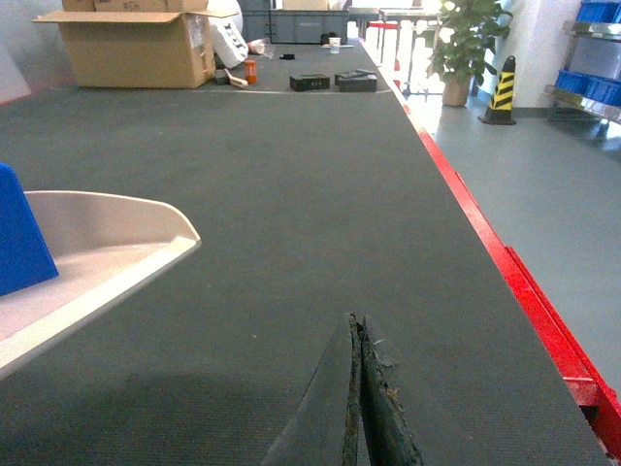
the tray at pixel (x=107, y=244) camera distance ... 31.5 cm
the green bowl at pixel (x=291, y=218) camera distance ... green bowl not visible
